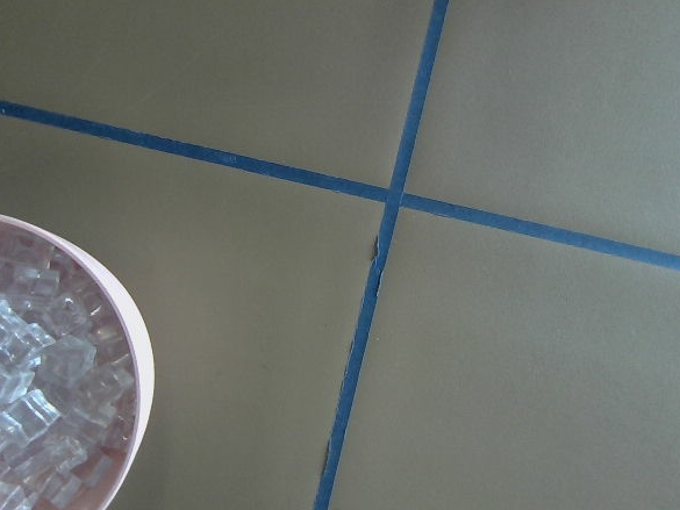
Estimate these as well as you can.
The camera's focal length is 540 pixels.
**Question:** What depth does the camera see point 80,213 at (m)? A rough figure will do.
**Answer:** 0.39 m

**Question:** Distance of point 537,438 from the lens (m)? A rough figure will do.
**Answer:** 0.39 m

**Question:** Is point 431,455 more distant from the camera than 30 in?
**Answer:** No

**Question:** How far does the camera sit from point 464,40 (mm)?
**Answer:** 382 mm

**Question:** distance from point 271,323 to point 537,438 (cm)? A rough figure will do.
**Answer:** 21 cm

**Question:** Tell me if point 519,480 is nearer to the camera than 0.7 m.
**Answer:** Yes

